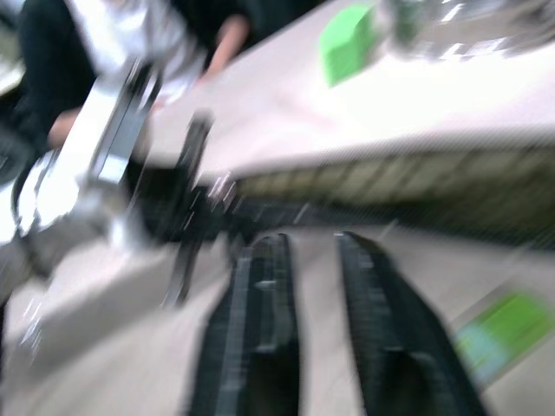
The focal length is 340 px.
Operator: So how far away from us is the point at <93, 31> in this picture?
(A) 53.0 cm
(B) 33.5 cm
(C) 21.2 cm
(D) 83.8 cm
Robot: D
Operator: Could you estimate how far the point at <94, 319> is from the camera?
(A) 31.4 cm
(B) 14.9 cm
Robot: A
Operator: the depth at the point at <329, 93>?
(A) 42.0 cm
(B) 78.6 cm
Robot: A
Operator: Work out how far the point at <385, 271> is from the point at <329, 93>.
(A) 20.8 cm
(B) 38.2 cm
Robot: B
Operator: Who's closer to the camera, the point at <369, 263> or the point at <467, 17>?
(A) the point at <369, 263>
(B) the point at <467, 17>
Robot: A
Operator: Tell me if the point at <385, 271> is nearer to the camera than 3 cm.
(A) Yes
(B) No
Robot: B
